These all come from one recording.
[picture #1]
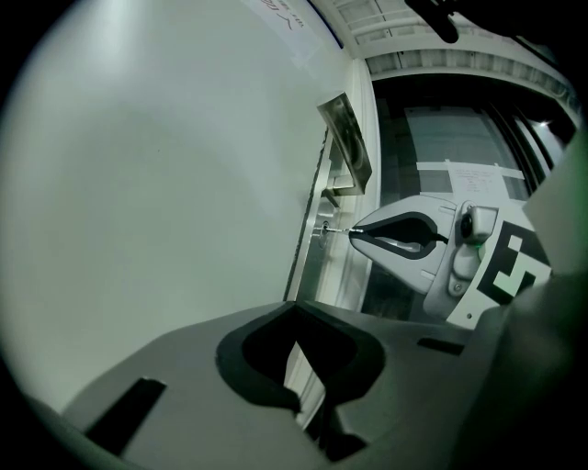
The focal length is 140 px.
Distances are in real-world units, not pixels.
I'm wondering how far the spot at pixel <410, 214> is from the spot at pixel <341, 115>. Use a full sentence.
A straight line from the spot at pixel <341, 115> to the spot at pixel <410, 214> would be 114 mm long.
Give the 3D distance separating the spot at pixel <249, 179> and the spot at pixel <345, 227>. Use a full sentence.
The real-world distance between the spot at pixel <249, 179> and the spot at pixel <345, 227> is approximately 172 mm.
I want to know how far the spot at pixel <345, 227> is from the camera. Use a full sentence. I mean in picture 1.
The spot at pixel <345, 227> is at a depth of 224 mm.
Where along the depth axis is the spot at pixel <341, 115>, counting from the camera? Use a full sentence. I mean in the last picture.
As far as I can tell, the spot at pixel <341, 115> is 88 mm from the camera.
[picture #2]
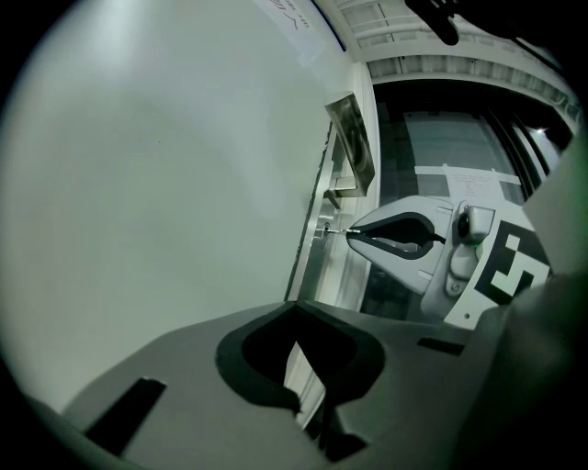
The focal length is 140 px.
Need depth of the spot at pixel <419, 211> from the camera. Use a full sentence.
From the lens, the spot at pixel <419, 211> is about 119 mm away.
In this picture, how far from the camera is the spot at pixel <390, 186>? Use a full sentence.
The z-distance from the camera to the spot at pixel <390, 186> is 496 mm.
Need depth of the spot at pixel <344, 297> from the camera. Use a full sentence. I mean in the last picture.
Measured from the camera, the spot at pixel <344, 297> is 217 mm away.
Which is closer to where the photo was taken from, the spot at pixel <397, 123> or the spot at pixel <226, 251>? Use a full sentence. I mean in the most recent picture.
Between the spot at pixel <397, 123> and the spot at pixel <226, 251>, the one that comes first in depth is the spot at pixel <226, 251>.
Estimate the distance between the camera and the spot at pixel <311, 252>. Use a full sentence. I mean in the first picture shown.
The camera sees the spot at pixel <311, 252> at a depth of 169 mm.
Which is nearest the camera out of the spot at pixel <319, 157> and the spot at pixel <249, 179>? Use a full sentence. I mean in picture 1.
Between the spot at pixel <319, 157> and the spot at pixel <249, 179>, the one more in the foreground is the spot at pixel <249, 179>.
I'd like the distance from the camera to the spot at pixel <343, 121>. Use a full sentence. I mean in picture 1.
The estimated depth of the spot at pixel <343, 121> from the camera is 93 mm.
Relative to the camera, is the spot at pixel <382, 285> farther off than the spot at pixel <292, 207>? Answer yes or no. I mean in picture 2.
Yes
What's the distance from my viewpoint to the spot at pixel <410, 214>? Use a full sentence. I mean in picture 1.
The distance from the camera to the spot at pixel <410, 214> is 117 mm.
